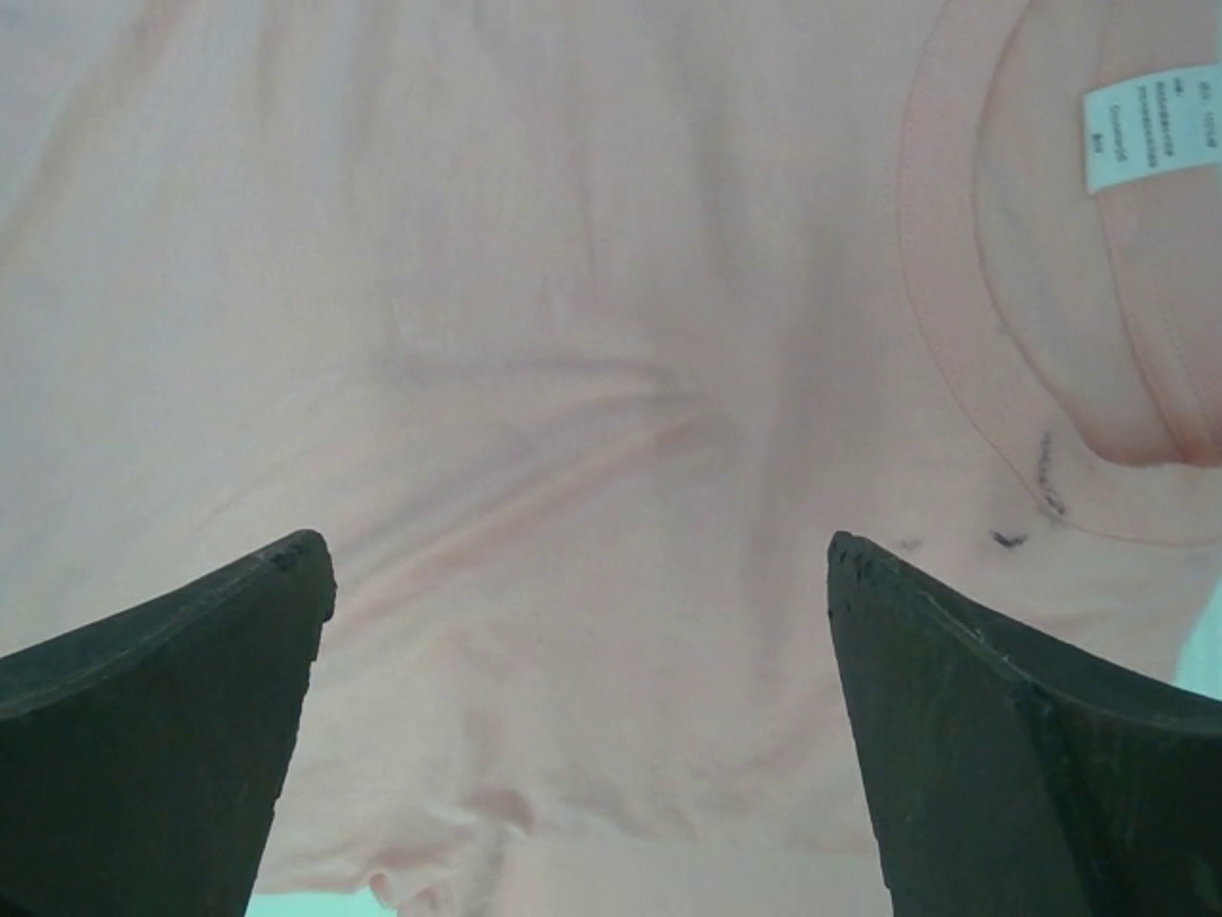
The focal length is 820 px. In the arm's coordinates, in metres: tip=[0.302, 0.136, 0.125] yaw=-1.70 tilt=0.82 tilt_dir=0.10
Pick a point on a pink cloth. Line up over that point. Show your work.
Pink cloth: at (573, 295)
Where the gripper would land: (670, 482)
Gap right in the picture ≈ -0.031 m
Gap up in the picture ≈ 0.059 m
Picture right, in the arm's axes = (cos(yaw), sin(yaw)) = (cos(-1.70), sin(-1.70)) = (-0.129, -0.992)
Picture up, in the arm's axes = (-sin(yaw), cos(yaw)) = (0.992, -0.129)
Move = gap right × picture right + gap up × picture up = -0.031 × (-0.129, -0.992) + 0.059 × (0.992, -0.129) = (0.063, 0.023) m
Goal = tip + move = (0.302, 0.136) + (0.063, 0.023) = (0.365, 0.159) m
Length of the move = √(0.063² + 0.023²) = 0.067 m
Lined up to begin with (within 0.02 m)? 0.067 ≥ 0.02, so no
